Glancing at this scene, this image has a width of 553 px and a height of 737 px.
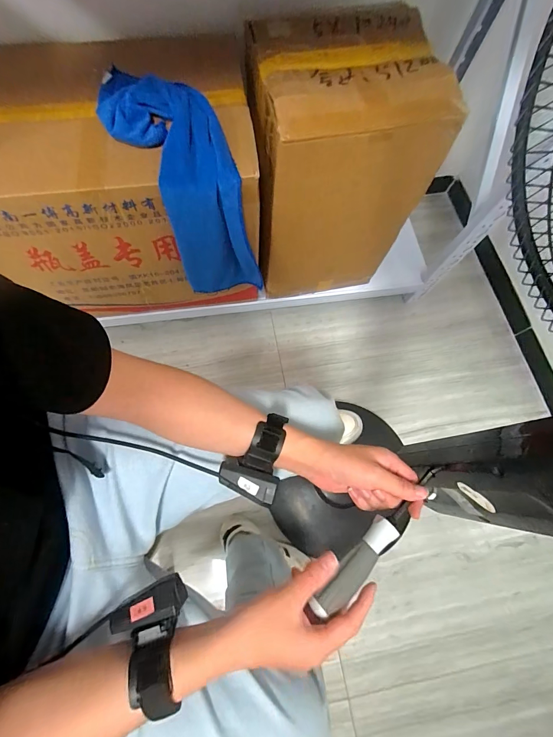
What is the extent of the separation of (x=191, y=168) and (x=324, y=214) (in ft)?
0.930

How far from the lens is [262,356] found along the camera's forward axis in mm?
1117

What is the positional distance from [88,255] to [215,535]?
764mm

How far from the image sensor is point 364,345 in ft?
3.728

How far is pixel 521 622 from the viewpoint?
966 mm

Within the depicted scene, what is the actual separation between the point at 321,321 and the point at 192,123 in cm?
72.6

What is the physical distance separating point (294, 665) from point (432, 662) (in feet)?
2.743

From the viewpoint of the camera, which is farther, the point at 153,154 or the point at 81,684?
the point at 153,154

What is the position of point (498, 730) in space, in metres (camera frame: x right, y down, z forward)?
(0.517, 0.841, 0.897)

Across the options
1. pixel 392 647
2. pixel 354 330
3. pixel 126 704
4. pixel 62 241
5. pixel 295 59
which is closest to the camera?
pixel 126 704

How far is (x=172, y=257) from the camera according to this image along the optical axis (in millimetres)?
716

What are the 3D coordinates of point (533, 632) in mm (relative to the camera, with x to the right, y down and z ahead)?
(657, 671, 968)

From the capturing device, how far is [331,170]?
577 mm

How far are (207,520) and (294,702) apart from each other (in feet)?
1.847

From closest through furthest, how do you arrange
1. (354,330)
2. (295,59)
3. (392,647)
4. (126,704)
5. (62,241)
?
(126,704) < (295,59) < (62,241) < (392,647) < (354,330)

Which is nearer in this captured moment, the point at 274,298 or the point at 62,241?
the point at 62,241

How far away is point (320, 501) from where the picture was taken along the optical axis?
3.136 feet

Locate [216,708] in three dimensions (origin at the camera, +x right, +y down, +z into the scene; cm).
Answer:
(-7.0, 38.1, 41.2)

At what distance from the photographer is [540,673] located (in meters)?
0.937

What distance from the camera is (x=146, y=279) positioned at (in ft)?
2.575

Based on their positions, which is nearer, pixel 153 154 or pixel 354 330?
pixel 153 154

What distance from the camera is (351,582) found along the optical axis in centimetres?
35.9

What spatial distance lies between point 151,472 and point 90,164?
518 millimetres
